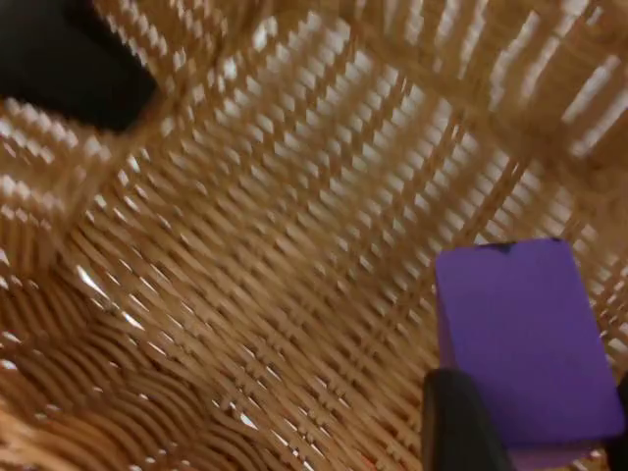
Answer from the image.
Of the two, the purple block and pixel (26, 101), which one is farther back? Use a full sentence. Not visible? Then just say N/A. Of the purple block and pixel (26, 101), the camera is farther from pixel (26, 101).
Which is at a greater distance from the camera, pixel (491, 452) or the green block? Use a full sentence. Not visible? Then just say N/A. N/A
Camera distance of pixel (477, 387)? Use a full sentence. The camera is separated from pixel (477, 387) by 0.118 m.
